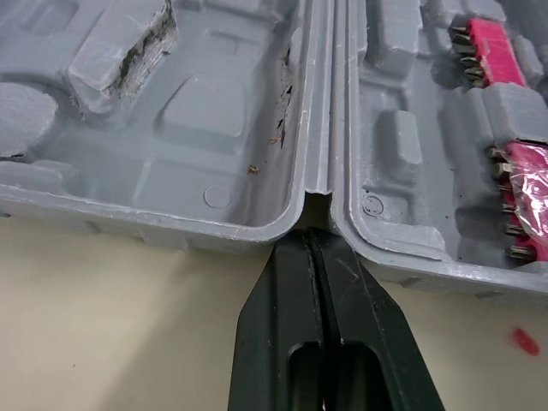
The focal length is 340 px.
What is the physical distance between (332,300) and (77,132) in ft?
0.296

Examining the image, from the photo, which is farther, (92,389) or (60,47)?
(60,47)

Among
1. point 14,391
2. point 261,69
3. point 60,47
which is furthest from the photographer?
point 261,69

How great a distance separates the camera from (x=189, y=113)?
110 millimetres

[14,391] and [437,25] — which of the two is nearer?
[14,391]

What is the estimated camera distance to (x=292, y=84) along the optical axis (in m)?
0.109

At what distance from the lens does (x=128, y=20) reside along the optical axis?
0.111 m

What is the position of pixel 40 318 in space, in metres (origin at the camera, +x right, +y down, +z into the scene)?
(-0.062, 0.029, 0.087)

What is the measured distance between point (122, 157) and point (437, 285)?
0.096 meters

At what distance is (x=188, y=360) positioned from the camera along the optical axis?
8.7 cm

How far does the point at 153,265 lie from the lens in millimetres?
96

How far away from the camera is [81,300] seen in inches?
3.55

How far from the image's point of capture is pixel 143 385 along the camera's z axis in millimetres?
84

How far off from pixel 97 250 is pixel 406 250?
8.3 centimetres

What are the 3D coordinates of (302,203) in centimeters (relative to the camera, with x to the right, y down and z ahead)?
(0.6, -0.1, 8.3)

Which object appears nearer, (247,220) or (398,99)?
(247,220)

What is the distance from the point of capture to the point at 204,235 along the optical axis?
7.7 cm

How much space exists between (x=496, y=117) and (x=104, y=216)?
0.124 meters

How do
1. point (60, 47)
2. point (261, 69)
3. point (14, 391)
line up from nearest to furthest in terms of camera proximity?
1. point (14, 391)
2. point (60, 47)
3. point (261, 69)

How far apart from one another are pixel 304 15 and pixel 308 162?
0.065 meters

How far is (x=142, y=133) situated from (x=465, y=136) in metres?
0.111

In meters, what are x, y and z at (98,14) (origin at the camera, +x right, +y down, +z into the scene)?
(-0.059, -0.063, 0.110)

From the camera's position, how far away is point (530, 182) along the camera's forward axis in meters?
0.102
